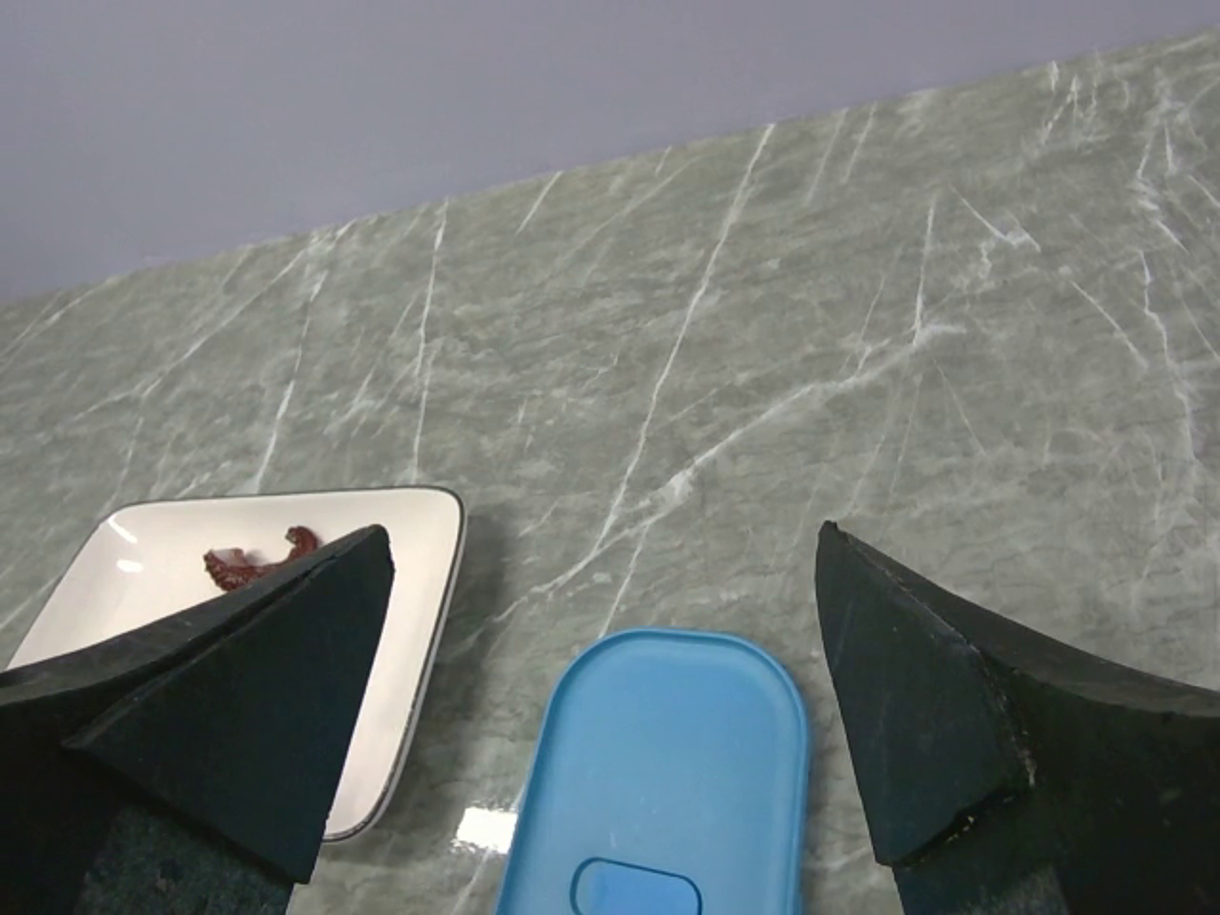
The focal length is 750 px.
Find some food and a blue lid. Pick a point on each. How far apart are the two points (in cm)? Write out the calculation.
Food: at (231, 567), depth ≈ 37.5 cm
Blue lid: at (662, 809), depth ≈ 26.4 cm
Gap in the image plane ≈ 22.2 cm
Depth gap = 37.5 - 26.4 = 11.1 cm
Straight-line distance = sqrt(gap in the image plane^2 + depth gap^2) = sqrt(22.2^2 + 11.1^2) = 24.8 cm
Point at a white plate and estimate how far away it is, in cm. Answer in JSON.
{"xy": [138, 572], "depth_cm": 41.7}
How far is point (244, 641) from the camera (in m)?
0.093
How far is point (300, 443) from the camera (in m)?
0.454
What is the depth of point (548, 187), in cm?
52.4
